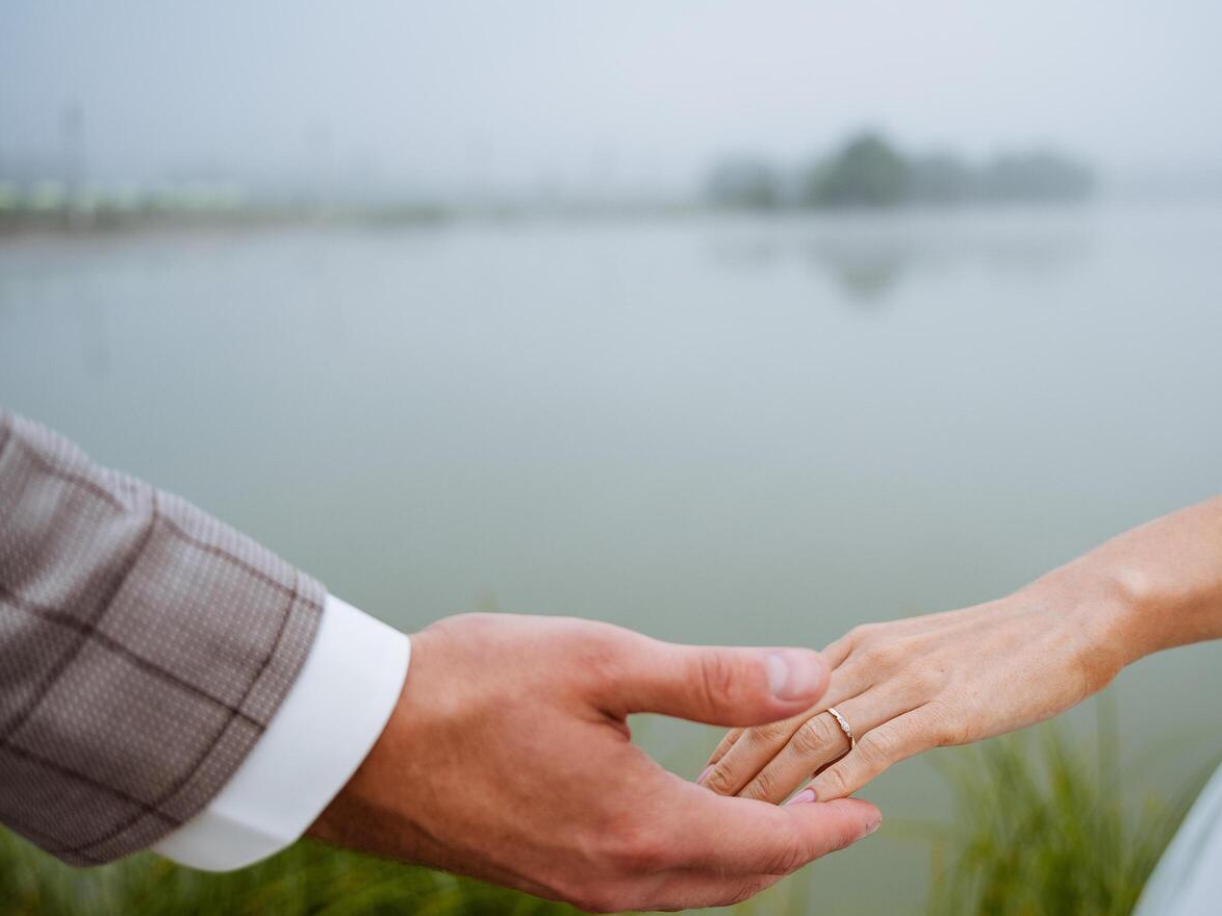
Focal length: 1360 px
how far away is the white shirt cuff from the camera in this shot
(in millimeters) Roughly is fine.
401mm
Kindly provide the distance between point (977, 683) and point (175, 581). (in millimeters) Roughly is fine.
258mm
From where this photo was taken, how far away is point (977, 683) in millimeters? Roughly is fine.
468mm
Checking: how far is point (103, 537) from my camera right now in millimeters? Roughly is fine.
383mm
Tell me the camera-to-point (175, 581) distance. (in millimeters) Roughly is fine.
390mm
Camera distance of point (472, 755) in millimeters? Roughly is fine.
412mm
